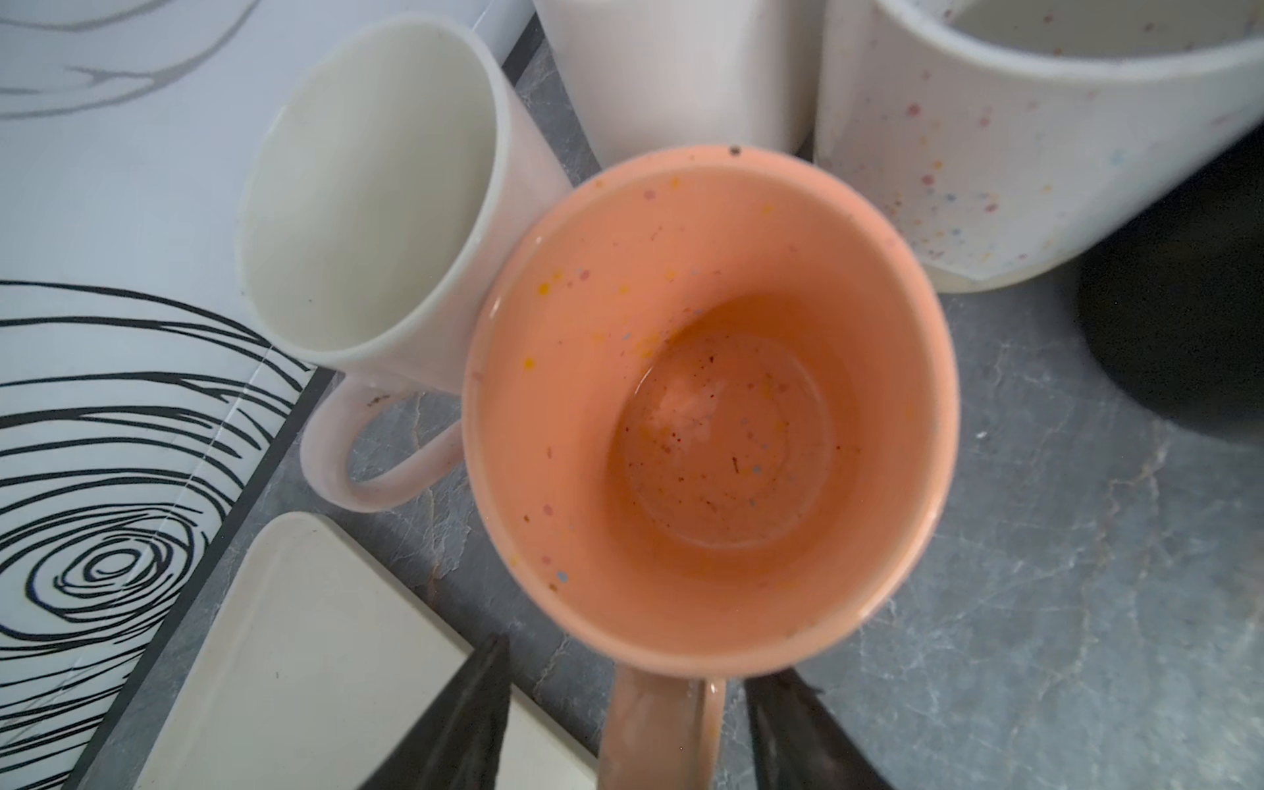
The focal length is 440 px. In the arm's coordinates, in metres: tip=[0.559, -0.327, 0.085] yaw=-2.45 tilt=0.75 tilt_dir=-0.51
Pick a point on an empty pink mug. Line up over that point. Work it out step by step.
Empty pink mug: pixel (369, 205)
Going straight down, the gripper lands at: (624, 657)
Offset right in the picture: about -0.072 m
Offset up in the picture: about 0.109 m
Picture right, in the arm's axes = (cos(yaw), sin(yaw)) = (cos(-2.45), sin(-2.45)) = (-0.770, -0.638)
Picture up, in the arm's axes = (-sin(yaw), cos(yaw)) = (0.638, -0.770)
Move = offset right * picture right + offset up * picture up = -0.072 * (-0.770, -0.638) + 0.109 * (0.638, -0.770) = (0.125, -0.038) m
Goal = tip + move = (0.559, -0.327) + (0.125, -0.038) = (0.684, -0.365) m
Length of the move = sqrt(0.125^2 + (-0.038)^2) = 0.131 m
Already lined up (within 0.02 m)? 0.131 >= 0.02, so no
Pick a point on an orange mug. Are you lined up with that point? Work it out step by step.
Orange mug: pixel (711, 411)
Going straight down, the gripper lands at: (624, 657)
Offset right in the picture: about 0.013 m
Offset up in the picture: about 0.062 m
Picture right, in the arm's axes = (cos(yaw), sin(yaw)) = (cos(-2.45), sin(-2.45)) = (-0.770, -0.638)
Picture up, in the arm's axes = (-sin(yaw), cos(yaw)) = (0.638, -0.770)
Move = offset right * picture right + offset up * picture up = 0.013 * (-0.770, -0.638) + 0.062 * (0.638, -0.770) = (0.030, -0.056) m
Goal = tip + move = (0.559, -0.327) + (0.030, -0.056) = (0.589, -0.383) m
Length of the move = sqrt(0.030^2 + (-0.056)^2) = 0.064 m
Lined up (within 0.02 m)? 0.064 >= 0.02, so no
